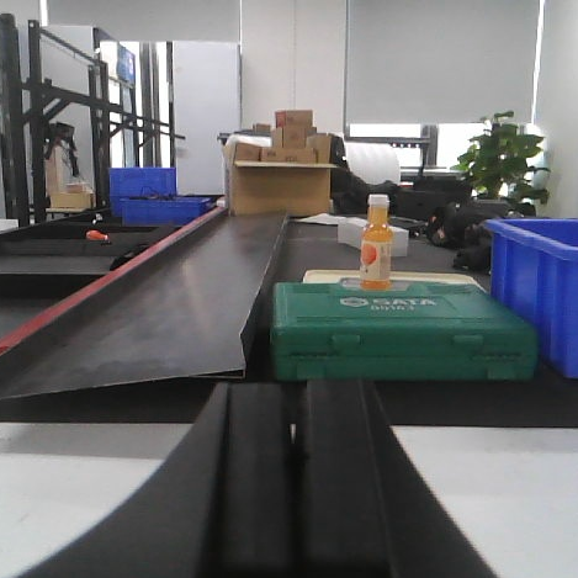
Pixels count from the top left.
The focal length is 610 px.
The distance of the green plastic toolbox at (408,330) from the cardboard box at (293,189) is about 201.8 centimeters.
